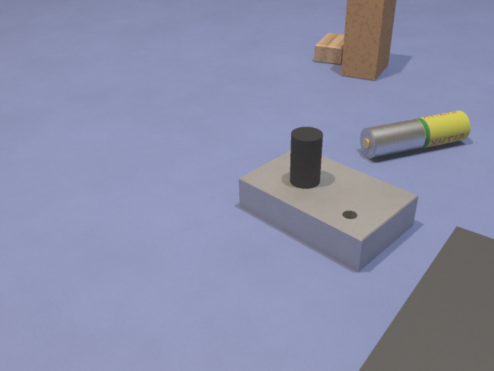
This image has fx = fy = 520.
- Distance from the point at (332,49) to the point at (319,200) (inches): 9.2 inches
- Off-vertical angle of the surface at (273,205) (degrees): 0 deg
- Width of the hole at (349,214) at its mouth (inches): 0.3 inches
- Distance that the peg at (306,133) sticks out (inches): 1.0 inches
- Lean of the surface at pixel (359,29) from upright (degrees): 0 deg
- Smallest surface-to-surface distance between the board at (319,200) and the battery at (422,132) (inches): 1.5 inches
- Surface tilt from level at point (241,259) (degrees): 0 deg
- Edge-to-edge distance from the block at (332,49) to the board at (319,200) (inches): 7.1 inches
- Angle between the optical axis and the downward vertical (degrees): 58 deg
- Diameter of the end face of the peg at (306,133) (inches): 0.6 inches
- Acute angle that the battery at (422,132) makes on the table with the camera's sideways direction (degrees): 19 deg
